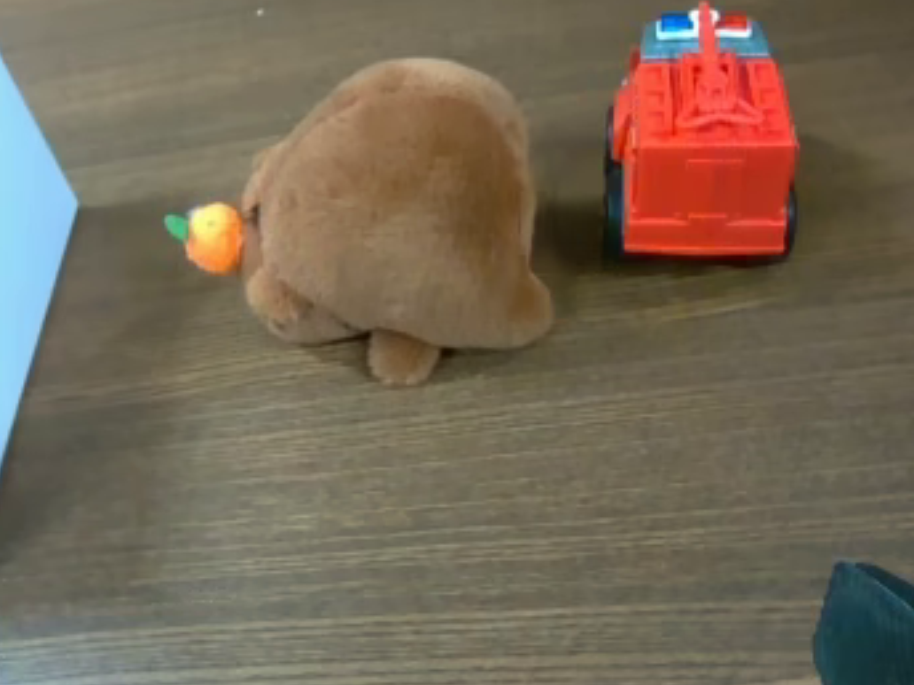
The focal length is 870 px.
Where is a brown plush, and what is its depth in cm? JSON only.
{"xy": [391, 195], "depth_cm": 24.9}
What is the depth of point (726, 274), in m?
0.306
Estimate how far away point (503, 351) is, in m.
0.297
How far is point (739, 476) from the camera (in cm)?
25.1
